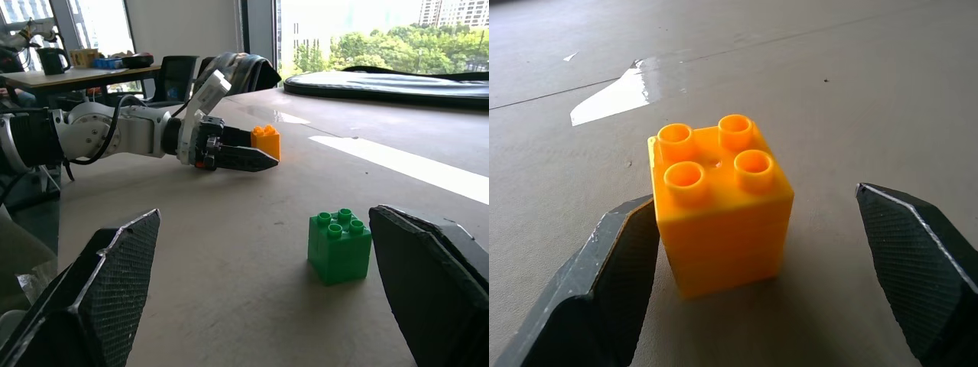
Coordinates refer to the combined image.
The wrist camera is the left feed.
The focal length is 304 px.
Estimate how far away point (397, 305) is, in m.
0.082
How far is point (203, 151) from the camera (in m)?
0.363
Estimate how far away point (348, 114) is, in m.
0.576
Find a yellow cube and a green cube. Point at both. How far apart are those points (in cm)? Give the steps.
Yellow cube: at (266, 142), depth ≈ 37.3 cm
Green cube: at (340, 247), depth ≈ 19.2 cm
Offset across the image ≈ 9.6 cm
Depth offset = 37.3 - 19.2 = 18.1 cm
Straight-line distance = sqrt(offset across the image^2 + depth offset^2) = sqrt(9.6^2 + 18.1^2) = 20.5 cm
